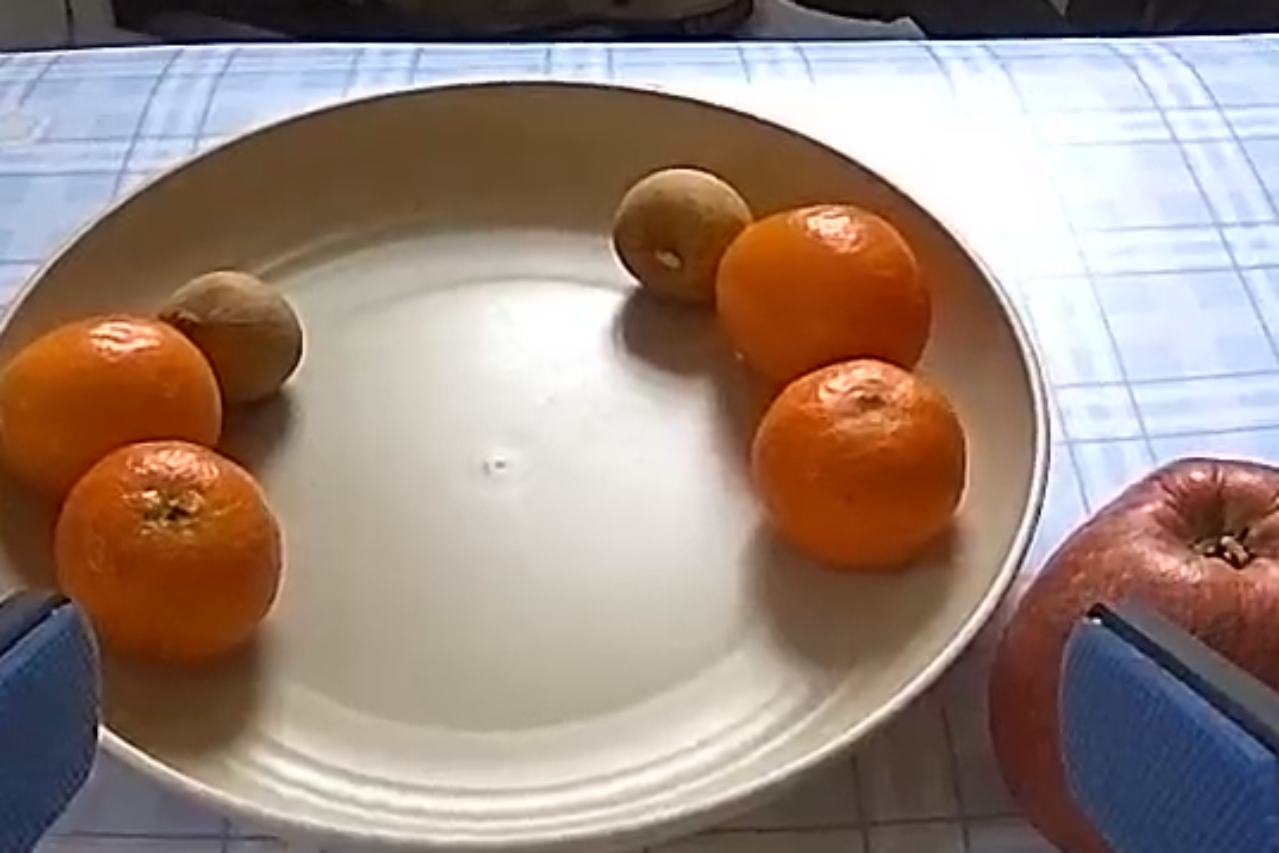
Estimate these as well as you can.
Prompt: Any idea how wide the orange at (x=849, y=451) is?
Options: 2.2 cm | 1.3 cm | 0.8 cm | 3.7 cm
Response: 3.7 cm

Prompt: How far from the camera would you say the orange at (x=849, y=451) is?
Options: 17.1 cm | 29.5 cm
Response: 29.5 cm

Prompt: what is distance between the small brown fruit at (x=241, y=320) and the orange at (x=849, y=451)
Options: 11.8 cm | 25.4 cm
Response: 11.8 cm

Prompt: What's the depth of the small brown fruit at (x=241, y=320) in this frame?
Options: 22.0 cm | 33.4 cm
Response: 33.4 cm

